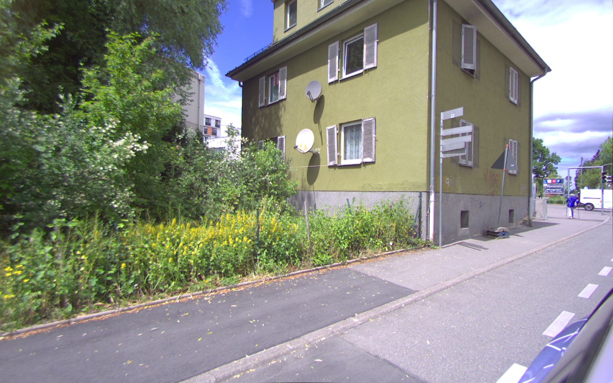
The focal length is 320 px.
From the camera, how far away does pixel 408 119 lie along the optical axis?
8.62 m

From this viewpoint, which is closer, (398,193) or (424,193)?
(424,193)

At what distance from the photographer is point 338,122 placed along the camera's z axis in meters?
10.6

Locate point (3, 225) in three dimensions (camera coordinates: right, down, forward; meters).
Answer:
(-4.80, 0.58, 5.08)

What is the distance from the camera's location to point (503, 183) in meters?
11.7

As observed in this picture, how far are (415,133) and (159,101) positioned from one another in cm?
628

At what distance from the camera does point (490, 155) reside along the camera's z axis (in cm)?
1088

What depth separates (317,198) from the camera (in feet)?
37.0

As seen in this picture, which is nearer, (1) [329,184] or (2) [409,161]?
(2) [409,161]

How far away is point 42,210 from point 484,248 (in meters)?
9.15

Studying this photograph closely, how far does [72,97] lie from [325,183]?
7.51 metres

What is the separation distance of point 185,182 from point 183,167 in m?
0.36

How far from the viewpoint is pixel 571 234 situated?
1174 cm

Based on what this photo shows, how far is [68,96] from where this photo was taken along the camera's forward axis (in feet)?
16.3

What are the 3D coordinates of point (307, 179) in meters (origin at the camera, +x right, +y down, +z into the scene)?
(0.19, -0.31, 11.76)

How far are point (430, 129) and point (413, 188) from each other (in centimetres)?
154

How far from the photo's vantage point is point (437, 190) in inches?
334

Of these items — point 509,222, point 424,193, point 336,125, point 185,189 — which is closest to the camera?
point 185,189

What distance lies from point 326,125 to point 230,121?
3863 millimetres

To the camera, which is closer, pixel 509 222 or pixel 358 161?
pixel 358 161

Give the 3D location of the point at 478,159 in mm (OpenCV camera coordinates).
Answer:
(5662, -868, 10206)

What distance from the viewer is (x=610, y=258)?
736 cm

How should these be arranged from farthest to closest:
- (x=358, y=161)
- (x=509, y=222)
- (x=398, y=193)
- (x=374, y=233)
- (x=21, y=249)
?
1. (x=509, y=222)
2. (x=358, y=161)
3. (x=398, y=193)
4. (x=374, y=233)
5. (x=21, y=249)
